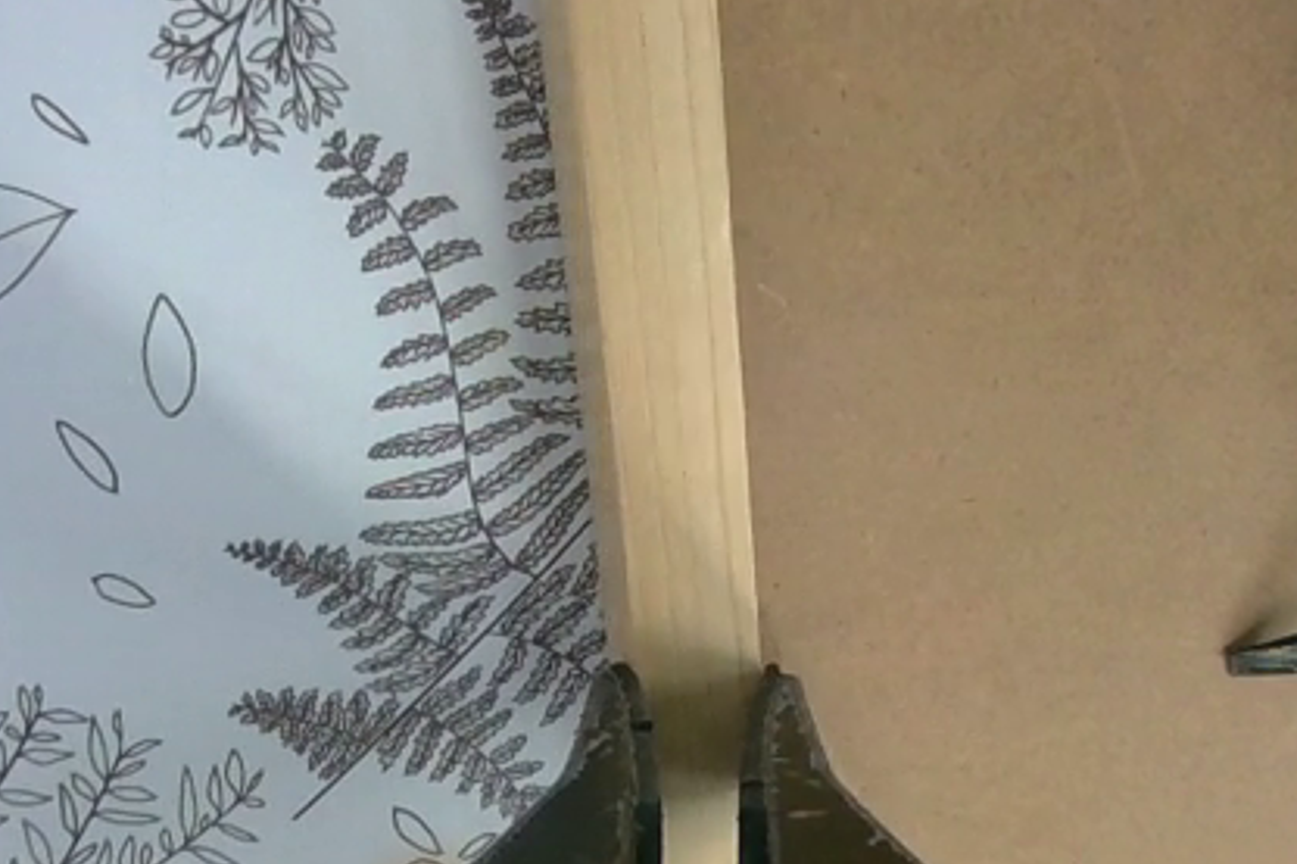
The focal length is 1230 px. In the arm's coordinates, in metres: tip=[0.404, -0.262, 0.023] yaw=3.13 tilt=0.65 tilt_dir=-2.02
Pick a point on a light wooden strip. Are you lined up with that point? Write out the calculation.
Light wooden strip: pixel (640, 266)
Where the gripper would land if it went straight down: (690, 685)
Offset right in the picture ≈ -0.008 m
Offset up in the picture ≈ 0.053 m
Picture right, in the arm's axes = (cos(yaw), sin(yaw)) = (cos(3.13), sin(3.13)) = (-1.000, 0.012)
Picture up, in the arm's axes = (-sin(yaw), cos(yaw)) = (-0.012, -1.000)
Move = offset right * picture right + offset up * picture up = -0.008 * (-1.000, 0.012) + 0.053 * (-0.012, -1.000) = (0.007, -0.053) m
Target = tip + move = (0.404, -0.262) + (0.007, -0.053) = (0.411, -0.315) m
Distance to move = sqrt(0.007^2 + (-0.053)^2) = 0.053 m
Lined up (within 0.02 m)? 0.053 >= 0.02, so no
